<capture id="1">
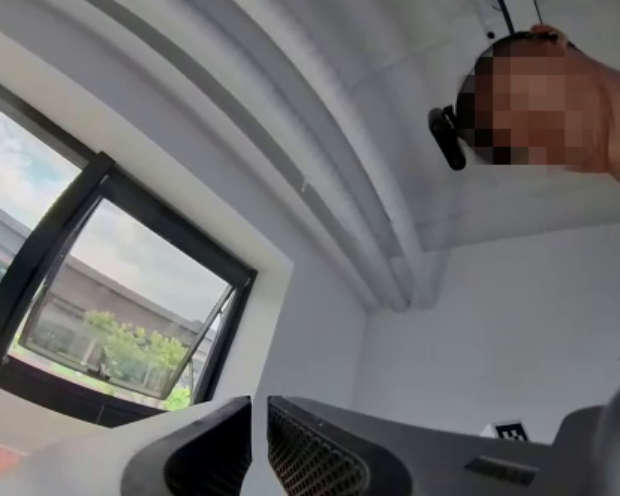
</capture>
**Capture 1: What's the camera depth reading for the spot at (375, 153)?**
81.2 centimeters.

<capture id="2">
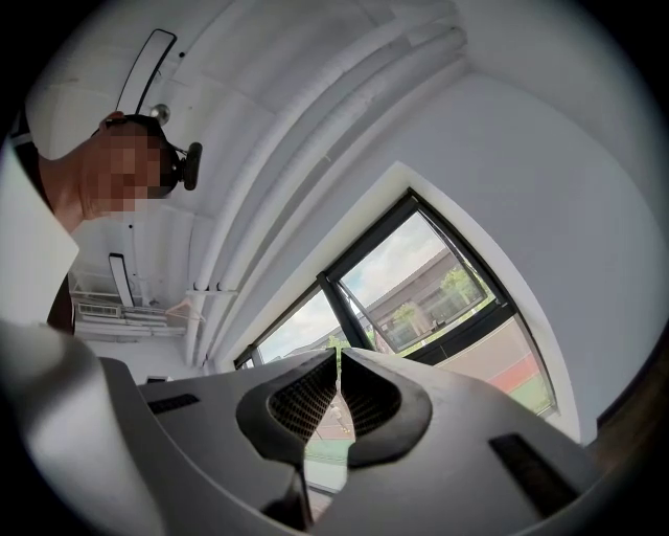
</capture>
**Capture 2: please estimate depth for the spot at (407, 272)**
105.4 centimeters.

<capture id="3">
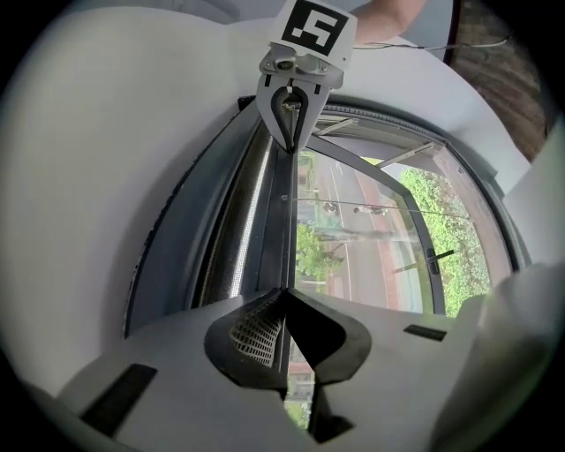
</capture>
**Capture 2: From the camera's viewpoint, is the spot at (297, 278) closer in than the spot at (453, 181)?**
Nope.

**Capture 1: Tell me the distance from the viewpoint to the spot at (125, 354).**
75.8 centimeters.

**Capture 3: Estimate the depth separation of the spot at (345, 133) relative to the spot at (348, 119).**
6.5 centimeters.

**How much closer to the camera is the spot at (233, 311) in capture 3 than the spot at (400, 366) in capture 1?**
134.5 centimeters.

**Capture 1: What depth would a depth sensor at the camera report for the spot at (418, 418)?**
113.7 centimeters.

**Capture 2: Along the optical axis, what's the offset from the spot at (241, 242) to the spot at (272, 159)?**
-21.4 centimeters.

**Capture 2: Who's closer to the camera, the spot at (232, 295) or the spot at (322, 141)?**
The spot at (322, 141).

